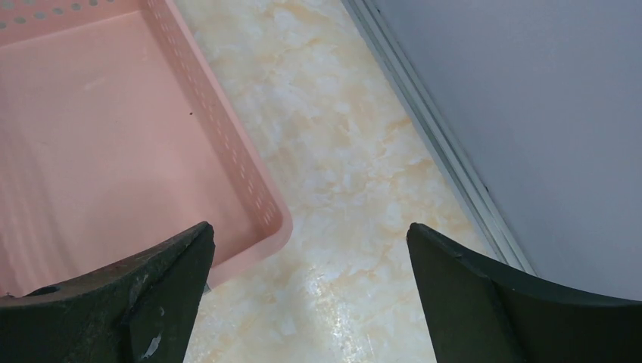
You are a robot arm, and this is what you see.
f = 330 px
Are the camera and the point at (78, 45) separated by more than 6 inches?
yes
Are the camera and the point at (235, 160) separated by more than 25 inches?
no
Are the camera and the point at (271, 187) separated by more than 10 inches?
no
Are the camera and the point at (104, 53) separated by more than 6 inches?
yes
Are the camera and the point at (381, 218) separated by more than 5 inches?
yes
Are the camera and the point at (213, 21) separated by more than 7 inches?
yes
